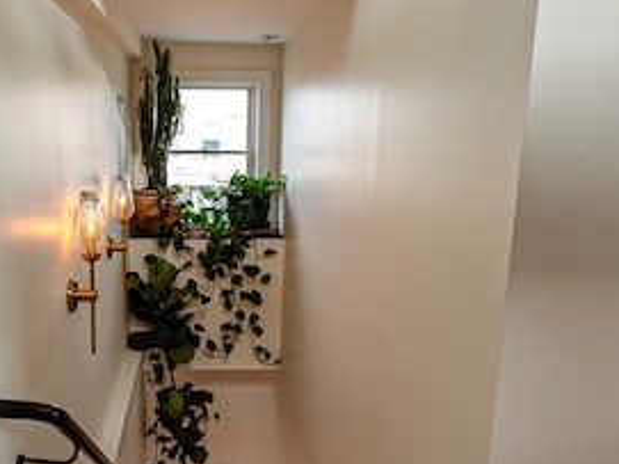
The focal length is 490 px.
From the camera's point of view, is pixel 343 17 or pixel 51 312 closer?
pixel 51 312

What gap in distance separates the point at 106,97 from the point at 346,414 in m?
1.94

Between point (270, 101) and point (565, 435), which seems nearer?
point (565, 435)

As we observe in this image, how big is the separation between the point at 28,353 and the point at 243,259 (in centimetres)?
209

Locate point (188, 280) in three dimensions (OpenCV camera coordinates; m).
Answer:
(-0.86, 0.32, 3.20)

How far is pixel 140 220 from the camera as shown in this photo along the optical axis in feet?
10.1

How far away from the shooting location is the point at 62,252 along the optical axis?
5.35ft

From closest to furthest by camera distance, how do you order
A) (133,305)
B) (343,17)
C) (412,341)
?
(412,341)
(343,17)
(133,305)

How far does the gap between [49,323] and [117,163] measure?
1.60 metres

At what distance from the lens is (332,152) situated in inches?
95.2

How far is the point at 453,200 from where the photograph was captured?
1383mm

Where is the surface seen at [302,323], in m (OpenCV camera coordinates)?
(-0.11, 0.53, 3.04)

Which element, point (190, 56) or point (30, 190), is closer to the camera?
point (30, 190)

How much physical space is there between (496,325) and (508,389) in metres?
0.14

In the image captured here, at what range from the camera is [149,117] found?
3.01m

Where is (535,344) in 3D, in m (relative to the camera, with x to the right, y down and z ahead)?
(0.44, 0.23, 1.25)

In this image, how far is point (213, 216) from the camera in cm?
324

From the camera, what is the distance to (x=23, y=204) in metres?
1.19

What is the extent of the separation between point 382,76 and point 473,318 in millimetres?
908

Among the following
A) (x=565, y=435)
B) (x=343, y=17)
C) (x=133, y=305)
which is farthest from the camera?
(x=133, y=305)

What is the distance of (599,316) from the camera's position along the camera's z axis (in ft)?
4.22

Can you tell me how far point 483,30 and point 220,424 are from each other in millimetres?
3269

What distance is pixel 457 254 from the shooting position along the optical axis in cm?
137
